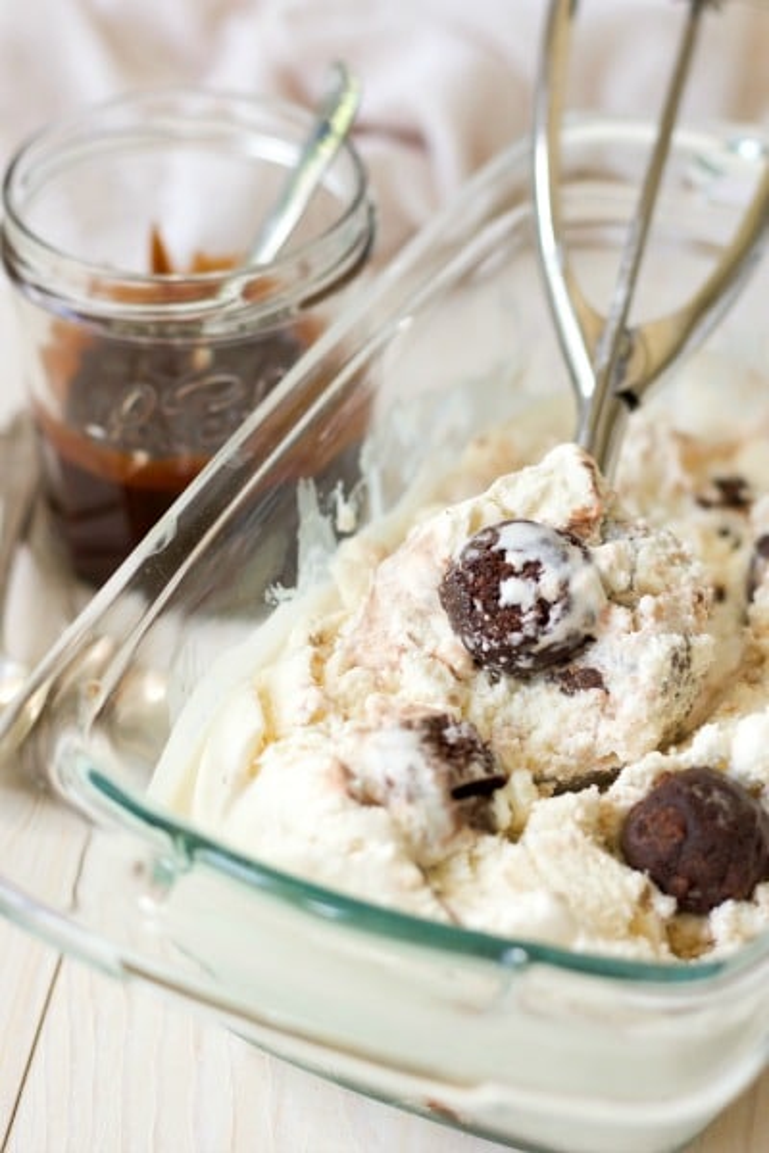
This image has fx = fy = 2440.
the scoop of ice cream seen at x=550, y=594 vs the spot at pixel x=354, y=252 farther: the spot at pixel x=354, y=252
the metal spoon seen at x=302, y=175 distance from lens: 53 centimetres
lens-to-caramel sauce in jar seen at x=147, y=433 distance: 50 centimetres
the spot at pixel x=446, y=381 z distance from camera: 51 centimetres
